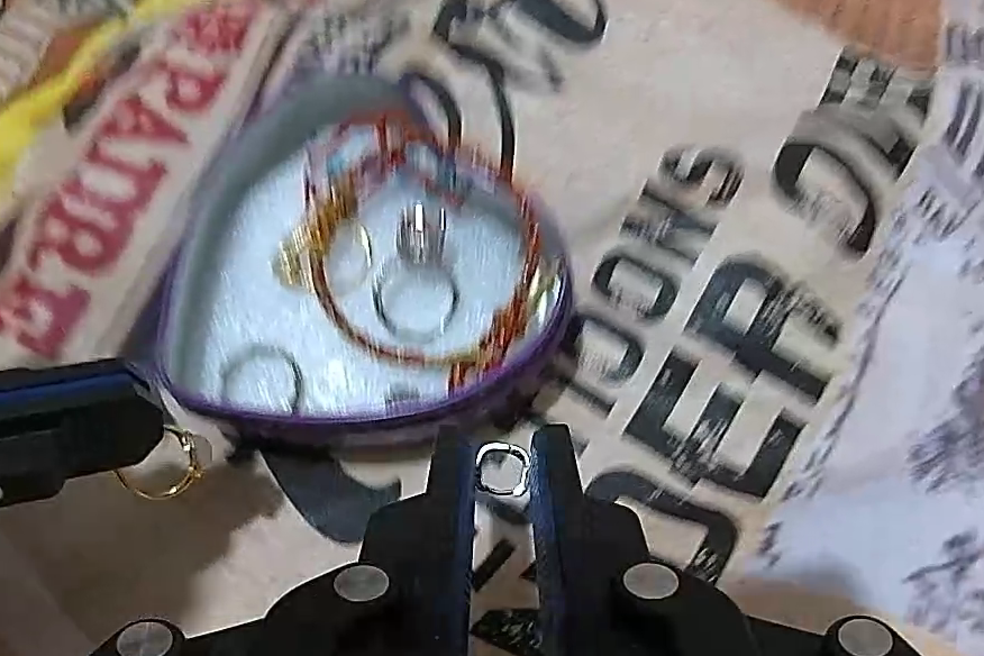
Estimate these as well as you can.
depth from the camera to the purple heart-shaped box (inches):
6.6
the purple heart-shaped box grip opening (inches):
3.6
